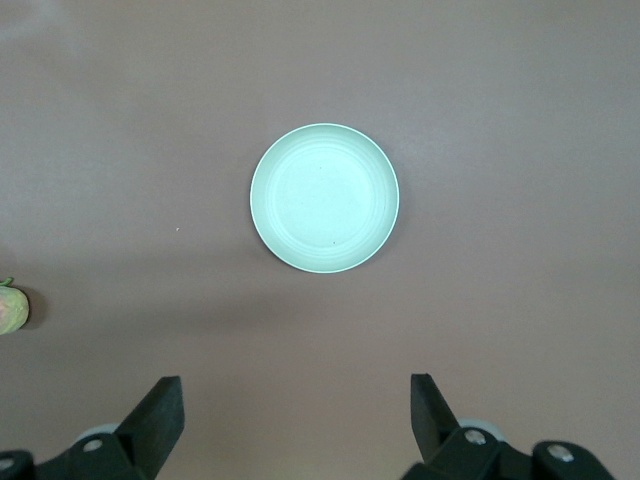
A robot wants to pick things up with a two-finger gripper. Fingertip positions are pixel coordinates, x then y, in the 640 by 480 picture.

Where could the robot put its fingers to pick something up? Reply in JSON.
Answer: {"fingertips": [[301, 272], [309, 242]]}

